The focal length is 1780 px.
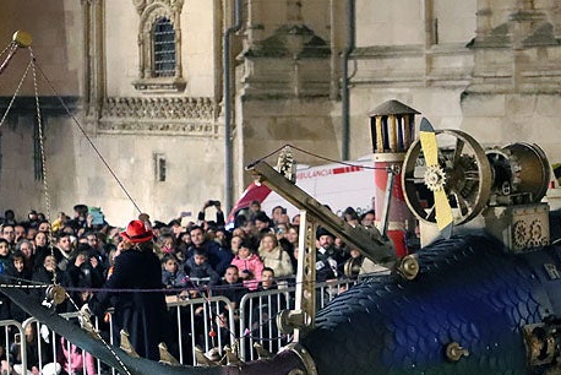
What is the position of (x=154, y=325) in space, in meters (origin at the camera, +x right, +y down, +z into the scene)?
(-1.08, 1.19, 15.48)

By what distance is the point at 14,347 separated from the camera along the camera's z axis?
18.1 metres

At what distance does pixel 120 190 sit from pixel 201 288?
53.3ft

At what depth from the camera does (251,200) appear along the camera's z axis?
22.5 meters

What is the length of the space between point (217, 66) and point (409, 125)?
13.8m

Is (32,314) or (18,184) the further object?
(18,184)

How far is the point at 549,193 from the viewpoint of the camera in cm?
1203

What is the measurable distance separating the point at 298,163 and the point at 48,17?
9.70 meters

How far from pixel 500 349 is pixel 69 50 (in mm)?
24207

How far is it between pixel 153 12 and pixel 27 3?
189 inches

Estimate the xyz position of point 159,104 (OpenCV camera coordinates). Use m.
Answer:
(-2.04, -1.40, 30.54)

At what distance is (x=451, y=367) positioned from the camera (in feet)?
33.1

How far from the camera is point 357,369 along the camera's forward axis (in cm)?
972

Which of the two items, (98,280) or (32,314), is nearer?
(32,314)

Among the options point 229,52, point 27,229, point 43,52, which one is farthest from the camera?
point 43,52

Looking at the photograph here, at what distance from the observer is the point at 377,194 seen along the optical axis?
15.3 metres

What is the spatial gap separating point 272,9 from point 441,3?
2.96 meters

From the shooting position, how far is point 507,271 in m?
10.7

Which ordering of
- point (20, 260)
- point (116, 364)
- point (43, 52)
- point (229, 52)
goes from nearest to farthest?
1. point (116, 364)
2. point (20, 260)
3. point (229, 52)
4. point (43, 52)

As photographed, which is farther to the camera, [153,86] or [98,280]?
[153,86]

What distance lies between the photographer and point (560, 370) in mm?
10740

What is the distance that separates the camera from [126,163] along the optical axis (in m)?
31.5

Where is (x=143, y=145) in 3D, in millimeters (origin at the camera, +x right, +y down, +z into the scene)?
(-2351, -725, 31066)
